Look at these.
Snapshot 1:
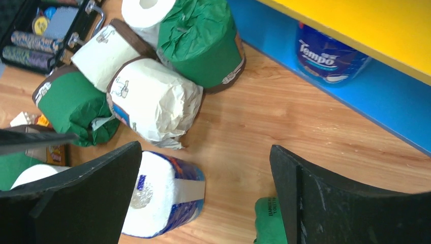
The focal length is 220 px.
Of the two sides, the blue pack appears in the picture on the right.
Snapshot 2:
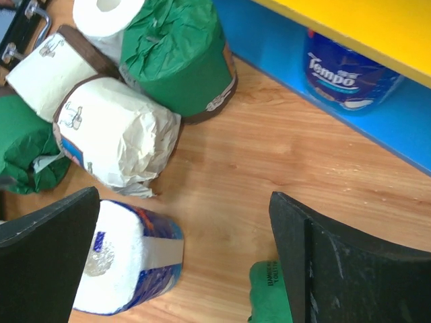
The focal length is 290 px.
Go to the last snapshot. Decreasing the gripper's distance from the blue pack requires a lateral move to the right.
